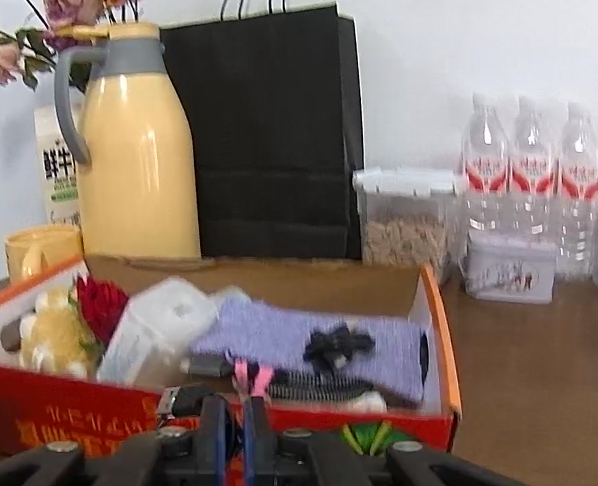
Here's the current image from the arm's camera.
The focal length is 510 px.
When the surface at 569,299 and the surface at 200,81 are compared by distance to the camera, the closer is the surface at 569,299.
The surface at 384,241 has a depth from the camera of 56.9 centimetres.
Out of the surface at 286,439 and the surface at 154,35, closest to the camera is the surface at 286,439.
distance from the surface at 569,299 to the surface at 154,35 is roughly 56.0 centimetres
